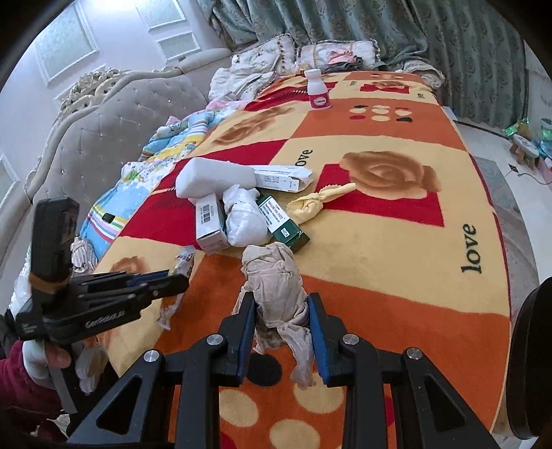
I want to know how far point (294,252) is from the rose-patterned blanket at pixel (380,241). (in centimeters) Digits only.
8.3
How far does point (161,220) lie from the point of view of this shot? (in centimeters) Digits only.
33.6
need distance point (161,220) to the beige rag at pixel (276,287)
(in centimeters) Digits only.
31.4
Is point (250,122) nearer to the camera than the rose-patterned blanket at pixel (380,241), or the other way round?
rose-patterned blanket at pixel (380,241)
